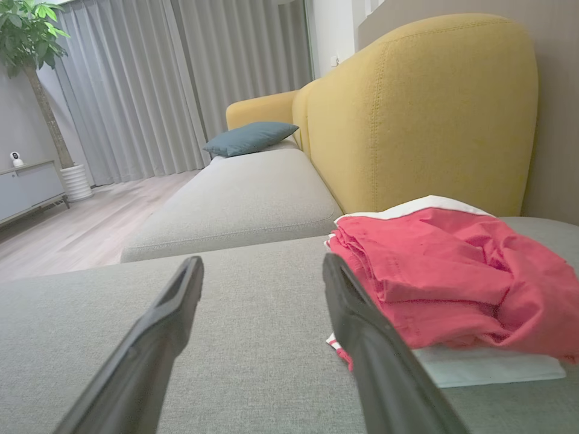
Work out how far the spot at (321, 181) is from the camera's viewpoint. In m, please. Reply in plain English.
The range from the camera to the spot at (321, 181) is 0.97 m.
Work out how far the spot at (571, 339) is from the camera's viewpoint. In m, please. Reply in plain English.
The range from the camera to the spot at (571, 339) is 0.18 m.
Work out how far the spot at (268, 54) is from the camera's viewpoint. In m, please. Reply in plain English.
The range from the camera to the spot at (268, 54) is 3.55 m.
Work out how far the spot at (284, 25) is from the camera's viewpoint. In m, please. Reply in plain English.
The range from the camera to the spot at (284, 25) is 3.47 m.
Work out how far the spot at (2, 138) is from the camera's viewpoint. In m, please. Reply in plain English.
The range from the camera to the spot at (2, 138) is 2.47 m.
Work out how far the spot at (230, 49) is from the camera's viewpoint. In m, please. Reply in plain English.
The range from the camera to the spot at (230, 49) is 3.51 m.
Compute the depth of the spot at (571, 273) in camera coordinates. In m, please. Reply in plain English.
In this image, the depth of the spot at (571, 273) is roughly 0.22 m.
